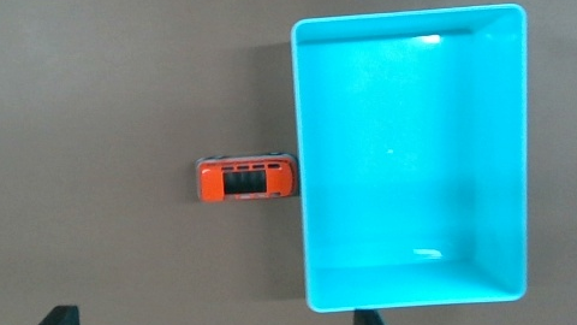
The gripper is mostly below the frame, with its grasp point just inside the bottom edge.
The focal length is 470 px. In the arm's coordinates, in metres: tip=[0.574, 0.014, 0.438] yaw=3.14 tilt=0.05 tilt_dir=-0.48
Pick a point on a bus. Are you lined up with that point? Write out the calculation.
Bus: at (245, 181)
Where the gripper would land: (253, 169)
Offset right in the picture ≈ -0.009 m
Offset up in the picture ≈ -0.013 m
Picture right, in the arm's axes = (cos(yaw), sin(yaw)) = (cos(3.14), sin(3.14)) = (-1.000, 0.002)
Picture up, in the arm's axes = (-sin(yaw), cos(yaw)) = (-0.002, -1.000)
Move = offset right · picture right + offset up · picture up = -0.009 · (-1.000, 0.002) + (-0.013) · (-0.002, -1.000) = (0.009, 0.013) m
Goal = tip + move = (0.574, 0.014) + (0.009, 0.013) = (0.583, 0.027) m
Length of the move = √(0.009² + 0.013²) = 0.016 m
Lined up (within 0.02 m)? 0.016 < 0.02, so yes
